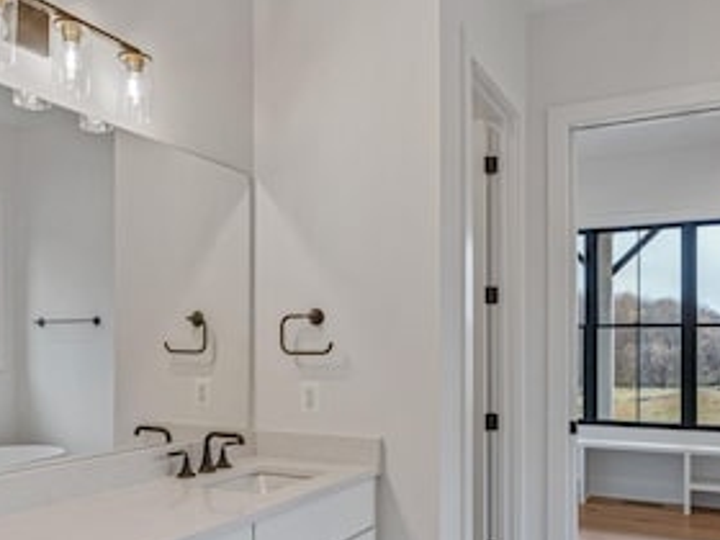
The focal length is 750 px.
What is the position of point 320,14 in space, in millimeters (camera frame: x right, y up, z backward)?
(-145, 890, -2780)

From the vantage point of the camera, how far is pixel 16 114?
2.00 metres

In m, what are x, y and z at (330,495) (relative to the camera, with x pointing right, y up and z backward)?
(-0.09, -0.68, -2.17)

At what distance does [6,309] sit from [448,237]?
1.37 m

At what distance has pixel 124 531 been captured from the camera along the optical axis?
162 cm

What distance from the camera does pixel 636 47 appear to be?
11.5 feet

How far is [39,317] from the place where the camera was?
2.00 metres

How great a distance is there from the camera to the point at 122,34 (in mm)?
2333

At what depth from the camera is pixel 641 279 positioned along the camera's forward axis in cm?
599

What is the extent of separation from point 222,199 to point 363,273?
1.92 ft

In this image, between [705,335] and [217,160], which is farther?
[705,335]

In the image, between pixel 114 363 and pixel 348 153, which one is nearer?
pixel 114 363

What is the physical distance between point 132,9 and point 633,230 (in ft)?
15.2

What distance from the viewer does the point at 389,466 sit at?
8.07 feet

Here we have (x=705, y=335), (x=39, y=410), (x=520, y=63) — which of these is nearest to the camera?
(x=39, y=410)

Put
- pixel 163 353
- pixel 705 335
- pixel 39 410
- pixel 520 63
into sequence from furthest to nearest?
pixel 705 335 → pixel 520 63 → pixel 163 353 → pixel 39 410

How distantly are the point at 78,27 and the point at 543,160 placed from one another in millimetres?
2179

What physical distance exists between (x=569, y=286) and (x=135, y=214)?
2.04 metres

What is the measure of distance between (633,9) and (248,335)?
7.46 feet

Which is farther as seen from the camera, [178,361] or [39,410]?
[178,361]

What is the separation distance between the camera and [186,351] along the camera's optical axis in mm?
2516

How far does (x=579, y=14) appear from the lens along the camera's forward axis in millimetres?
3628

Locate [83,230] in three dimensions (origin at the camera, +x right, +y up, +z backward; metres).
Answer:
(-0.80, 0.11, -2.15)
